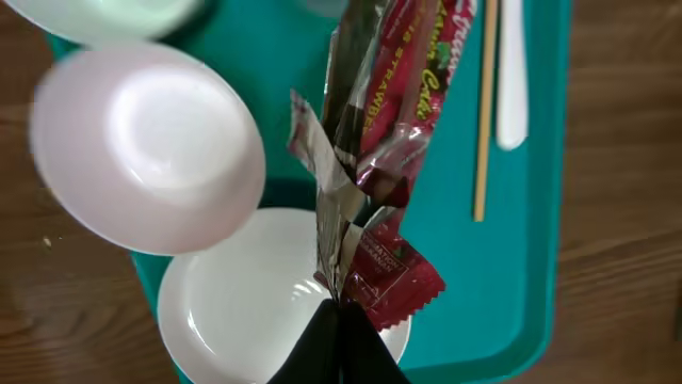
Estimate the distance between the camera and the white bowl near 149,144. In m, please.
=> 0.225
Estimate the distance between the camera and the spot at pixel 62,128. In m, please.
=> 0.182
Estimate the distance between the camera and the spot at pixel 507,323. In m, please.
=> 0.286
Estimate the distance between the camera and the spot at pixel 632,158. In m, please.
=> 0.247
Estimate the distance between the camera and the spot at pixel 323,345. In m, please.
=> 0.067
Estimate the distance between the camera and the spot at pixel 118,114. In m, please.
=> 0.211
i need the depth for the spot at pixel 517,330
In m, please.
=> 0.287
